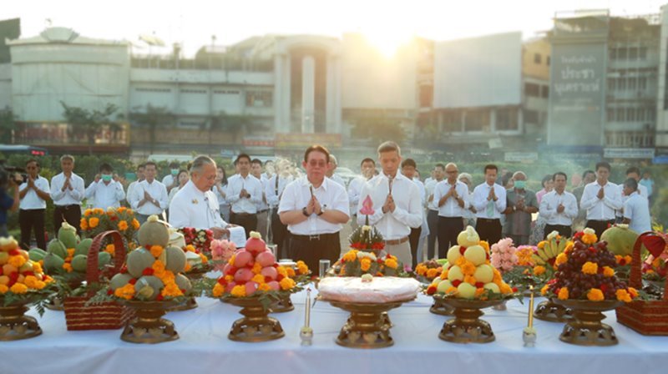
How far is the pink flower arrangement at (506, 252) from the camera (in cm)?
390.4
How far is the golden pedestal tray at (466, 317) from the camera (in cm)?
303.5
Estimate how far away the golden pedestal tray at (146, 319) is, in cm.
298.4
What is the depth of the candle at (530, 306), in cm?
301.3
